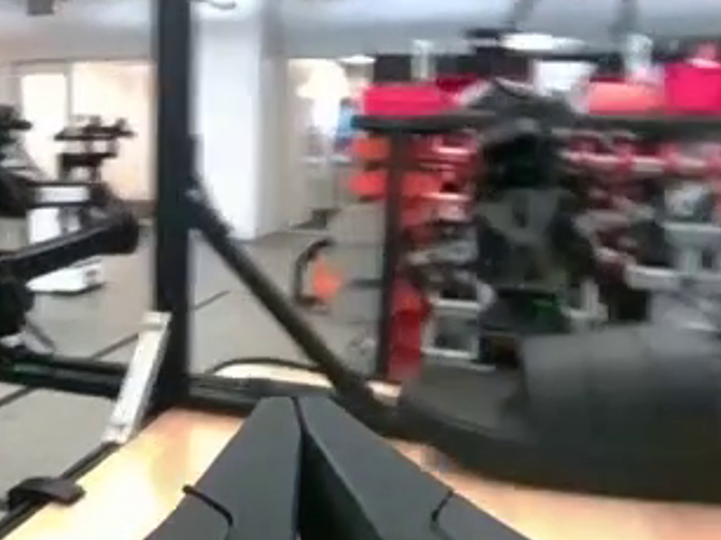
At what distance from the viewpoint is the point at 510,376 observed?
1.338ft

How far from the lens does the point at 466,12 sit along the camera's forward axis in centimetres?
458.4

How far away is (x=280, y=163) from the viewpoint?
4880 mm

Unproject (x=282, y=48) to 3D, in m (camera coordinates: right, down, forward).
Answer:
(-0.502, -1.396, 4.787)

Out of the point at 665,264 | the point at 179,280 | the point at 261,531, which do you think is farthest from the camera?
the point at 665,264

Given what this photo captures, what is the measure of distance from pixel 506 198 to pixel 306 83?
4.378 meters

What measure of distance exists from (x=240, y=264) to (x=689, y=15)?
4182 millimetres

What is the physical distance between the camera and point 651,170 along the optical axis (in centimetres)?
203.7

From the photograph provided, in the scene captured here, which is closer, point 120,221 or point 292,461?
point 292,461

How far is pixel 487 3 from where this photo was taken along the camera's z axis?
4555mm

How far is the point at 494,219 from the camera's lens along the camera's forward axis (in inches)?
22.49

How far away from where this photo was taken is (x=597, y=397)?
34.0 centimetres

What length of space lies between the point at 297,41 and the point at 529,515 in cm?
472.9

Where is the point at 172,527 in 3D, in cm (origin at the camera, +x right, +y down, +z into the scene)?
(-1.6, 2.3, 6.4)

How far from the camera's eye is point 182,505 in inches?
2.67

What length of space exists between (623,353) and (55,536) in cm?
40.4

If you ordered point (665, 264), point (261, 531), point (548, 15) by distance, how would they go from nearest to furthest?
point (261, 531) < point (665, 264) < point (548, 15)

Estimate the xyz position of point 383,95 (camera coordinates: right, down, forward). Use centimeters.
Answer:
(6.2, -55.4, 247.2)

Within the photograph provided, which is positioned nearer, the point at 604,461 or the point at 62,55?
the point at 604,461

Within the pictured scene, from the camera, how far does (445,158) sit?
7.472 ft

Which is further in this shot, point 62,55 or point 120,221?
point 62,55

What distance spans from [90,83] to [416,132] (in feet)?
9.424

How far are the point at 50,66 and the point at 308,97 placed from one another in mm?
1638
